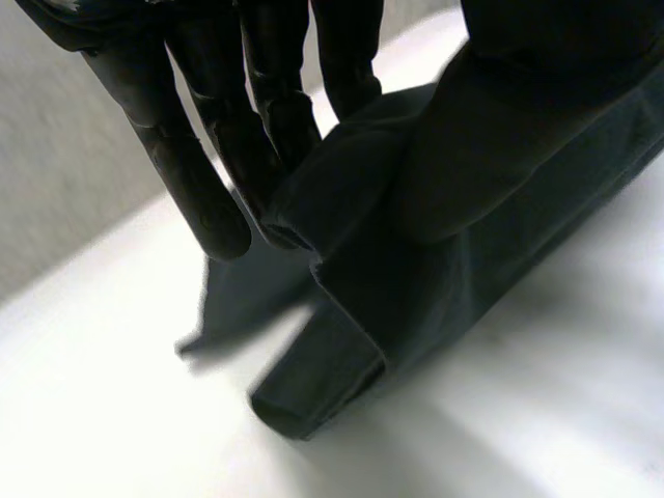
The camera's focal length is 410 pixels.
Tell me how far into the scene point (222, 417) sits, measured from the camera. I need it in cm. ~39.2 centimetres.
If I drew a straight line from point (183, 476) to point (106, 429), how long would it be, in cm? ~12.0 centimetres.
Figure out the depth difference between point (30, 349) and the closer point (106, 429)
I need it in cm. ~12.7 centimetres.
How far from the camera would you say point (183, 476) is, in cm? ~36.0 centimetres.
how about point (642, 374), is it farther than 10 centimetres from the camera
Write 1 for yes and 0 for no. 1
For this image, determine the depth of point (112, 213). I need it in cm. ~72.1 centimetres.
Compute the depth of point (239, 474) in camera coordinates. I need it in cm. ~34.5 centimetres.
